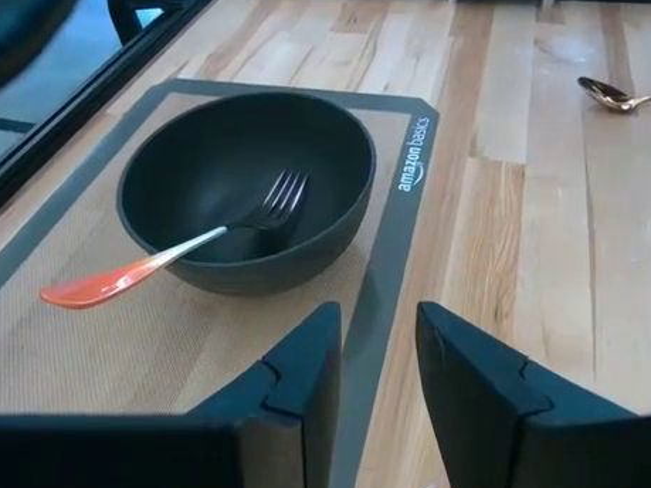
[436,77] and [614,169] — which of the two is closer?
[614,169]

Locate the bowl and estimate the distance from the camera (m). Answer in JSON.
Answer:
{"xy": [244, 185], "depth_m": 0.332}

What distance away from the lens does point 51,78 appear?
2.287 m

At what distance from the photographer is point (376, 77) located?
1.480 ft

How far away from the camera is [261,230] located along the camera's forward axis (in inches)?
12.18

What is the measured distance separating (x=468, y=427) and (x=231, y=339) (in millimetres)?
224

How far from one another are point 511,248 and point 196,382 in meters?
0.215

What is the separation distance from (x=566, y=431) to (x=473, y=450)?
0.028 m

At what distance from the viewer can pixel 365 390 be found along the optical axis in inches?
9.91

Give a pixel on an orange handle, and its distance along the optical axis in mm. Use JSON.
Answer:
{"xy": [109, 280], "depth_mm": 195}

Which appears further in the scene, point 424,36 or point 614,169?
point 424,36

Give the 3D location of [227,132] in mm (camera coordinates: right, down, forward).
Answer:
(-68, -78, 324)

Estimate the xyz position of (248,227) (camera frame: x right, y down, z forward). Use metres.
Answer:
(-0.052, -0.011, 0.315)

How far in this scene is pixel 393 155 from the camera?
374mm

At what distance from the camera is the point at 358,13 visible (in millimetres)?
542

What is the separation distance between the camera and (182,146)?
0.312 m

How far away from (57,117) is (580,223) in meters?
0.456

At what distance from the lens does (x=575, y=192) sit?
32.8 centimetres

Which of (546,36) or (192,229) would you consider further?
(546,36)
